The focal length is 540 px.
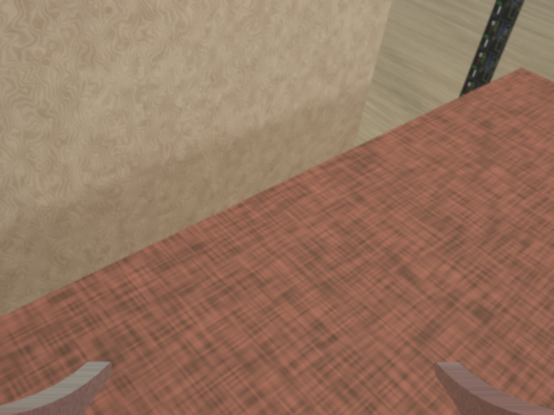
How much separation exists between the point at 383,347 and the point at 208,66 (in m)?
0.488

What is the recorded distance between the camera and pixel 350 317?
0.416m

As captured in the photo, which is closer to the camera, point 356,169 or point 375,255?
point 375,255

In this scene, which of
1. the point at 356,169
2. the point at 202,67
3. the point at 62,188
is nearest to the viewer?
the point at 356,169

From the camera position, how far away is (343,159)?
57.5cm

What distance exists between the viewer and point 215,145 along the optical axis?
0.846 m

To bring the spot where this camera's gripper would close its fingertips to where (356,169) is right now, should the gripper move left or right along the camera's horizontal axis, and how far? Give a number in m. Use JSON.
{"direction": "right", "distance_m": 0.084}

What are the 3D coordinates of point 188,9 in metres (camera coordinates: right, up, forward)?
(-0.110, 0.246, 0.666)

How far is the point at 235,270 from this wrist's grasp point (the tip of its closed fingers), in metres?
0.277

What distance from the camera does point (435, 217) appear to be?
1.706 ft

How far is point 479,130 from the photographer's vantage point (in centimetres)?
65.5

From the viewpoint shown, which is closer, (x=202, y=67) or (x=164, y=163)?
(x=202, y=67)

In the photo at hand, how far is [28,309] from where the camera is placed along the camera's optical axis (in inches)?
15.26

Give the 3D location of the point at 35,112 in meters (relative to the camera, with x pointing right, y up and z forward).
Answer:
(-0.271, 0.107, 0.605)

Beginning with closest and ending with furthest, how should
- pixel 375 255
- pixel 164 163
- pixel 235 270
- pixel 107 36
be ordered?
pixel 235 270 < pixel 375 255 < pixel 107 36 < pixel 164 163

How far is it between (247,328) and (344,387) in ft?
0.269

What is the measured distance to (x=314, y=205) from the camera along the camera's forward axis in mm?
512

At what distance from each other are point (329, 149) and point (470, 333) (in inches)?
27.82

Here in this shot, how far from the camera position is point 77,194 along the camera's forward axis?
2.332ft

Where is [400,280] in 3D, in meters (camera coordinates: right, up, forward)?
(0.104, -0.062, 0.452)

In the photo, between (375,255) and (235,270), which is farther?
(375,255)

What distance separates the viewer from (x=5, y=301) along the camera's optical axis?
2.396 feet

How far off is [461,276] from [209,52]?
1.490ft

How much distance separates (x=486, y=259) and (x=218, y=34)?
0.455m

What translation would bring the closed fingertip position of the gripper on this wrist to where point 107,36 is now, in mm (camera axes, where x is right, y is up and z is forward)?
(-192, 244, 449)

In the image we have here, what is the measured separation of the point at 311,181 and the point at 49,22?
318 millimetres
